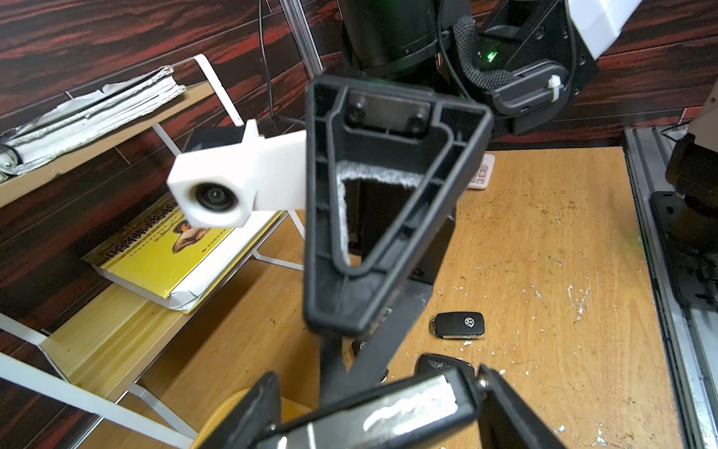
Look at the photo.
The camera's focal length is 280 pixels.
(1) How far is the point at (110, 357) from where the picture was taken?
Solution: 30.5 cm.
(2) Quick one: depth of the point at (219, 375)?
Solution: 44.1 cm.
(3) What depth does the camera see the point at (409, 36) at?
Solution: 14.5 cm.
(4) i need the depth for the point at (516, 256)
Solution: 42.0 cm.
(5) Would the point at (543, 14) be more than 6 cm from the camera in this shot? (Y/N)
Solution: Y.
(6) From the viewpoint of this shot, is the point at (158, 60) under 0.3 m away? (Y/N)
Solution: N.
